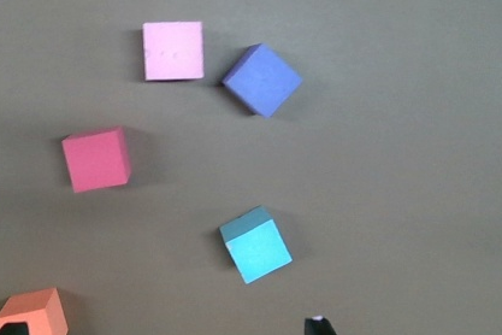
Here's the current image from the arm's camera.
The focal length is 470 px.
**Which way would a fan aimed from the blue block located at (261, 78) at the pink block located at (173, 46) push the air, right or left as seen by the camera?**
Left.

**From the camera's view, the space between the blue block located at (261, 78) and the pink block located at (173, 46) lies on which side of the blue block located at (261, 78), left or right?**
Left.

